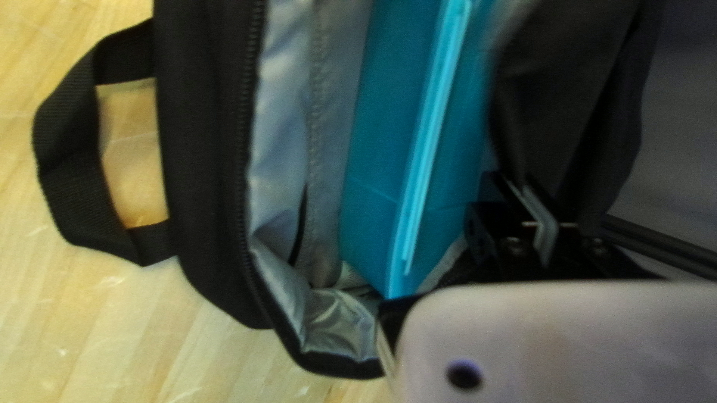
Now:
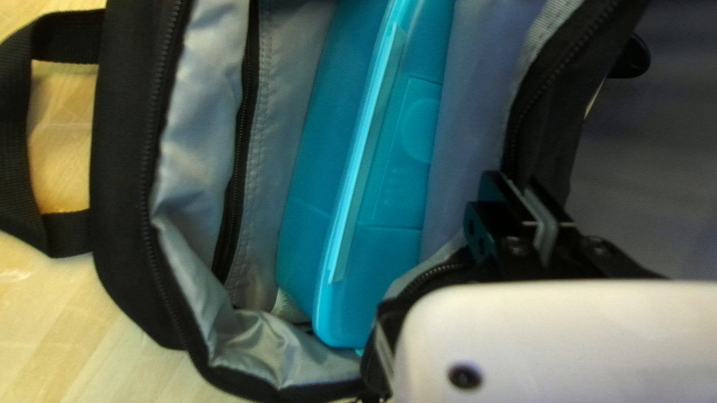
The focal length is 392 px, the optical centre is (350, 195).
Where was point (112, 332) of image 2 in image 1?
[200, 316]
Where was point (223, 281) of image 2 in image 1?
[295, 265]
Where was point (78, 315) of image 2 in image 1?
[170, 306]
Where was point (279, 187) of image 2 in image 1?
[337, 168]
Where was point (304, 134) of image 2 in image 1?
[358, 112]
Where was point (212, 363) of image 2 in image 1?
[303, 350]
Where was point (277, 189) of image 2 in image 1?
[335, 171]
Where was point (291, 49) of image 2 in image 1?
[341, 24]
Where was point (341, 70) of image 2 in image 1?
[397, 46]
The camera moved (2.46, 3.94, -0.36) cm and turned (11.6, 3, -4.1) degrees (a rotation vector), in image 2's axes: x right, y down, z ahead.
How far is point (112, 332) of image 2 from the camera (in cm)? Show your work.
In image 1: (200, 316)
Lens distortion: small
Corrected for the turn = (200, 316) rotated by (-11.6, -3, 4.1) degrees = (149, 401)
Parallax in y = 401 − 332 = 69 px
Pixels from centre = 401 − 195 = 206 px
Depth = (focal length × move down − pixels from centre × move ahead) ÷ parallax = (392 × 3.94 − 206 × (-0.36)) ÷ 69 = (1544.48 − (-74.16)) ÷ 69 = 1618.64 ÷ 69 = 23.5 cm
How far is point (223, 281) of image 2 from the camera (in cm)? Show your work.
In image 1: (295, 265)
Lens distortion: small
Corrected for the turn = (295, 265) rotated by (-11.6, -3, 4.1) degrees = (262, 347)
Parallax in y = 347 − 281 = 66 px
Pixels from centre = 347 − 195 = 152 px
Depth = (focal length × move down − pixels from centre × move ahead) ÷ parallax = (392 × 3.94 − 152 × (-0.36)) ÷ 66 = (1544.48 − (-54.72)) ÷ 66 = 1599.2 ÷ 66 = 24.2 cm
